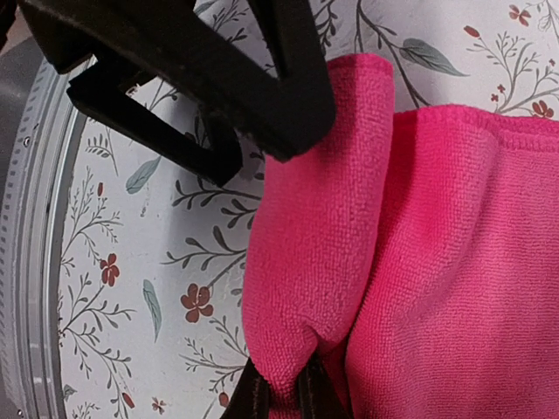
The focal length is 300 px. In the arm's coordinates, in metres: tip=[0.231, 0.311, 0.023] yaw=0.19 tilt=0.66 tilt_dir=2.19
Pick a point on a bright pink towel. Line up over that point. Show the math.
Bright pink towel: pixel (404, 249)
Going straight down, the gripper lands at: (298, 344)
Offset right in the picture ~ 0.040 m
Offset up in the picture ~ 0.037 m
Picture right, in the arm's axes = (cos(yaw), sin(yaw)) = (cos(0.19), sin(0.19)) = (0.982, 0.189)
Picture up, in the arm's axes = (-sin(yaw), cos(yaw)) = (-0.189, 0.982)
Move = offset right * picture right + offset up * picture up = 0.040 * (0.982, 0.189) + 0.037 * (-0.189, 0.982) = (0.032, 0.044) m
Target = tip + move = (0.231, 0.311) + (0.032, 0.044) = (0.263, 0.355) m
Distance to move = sqrt(0.032**2 + 0.044**2) = 0.054 m
Lined up already (within 0.02 m)? 0.054 >= 0.02, so no
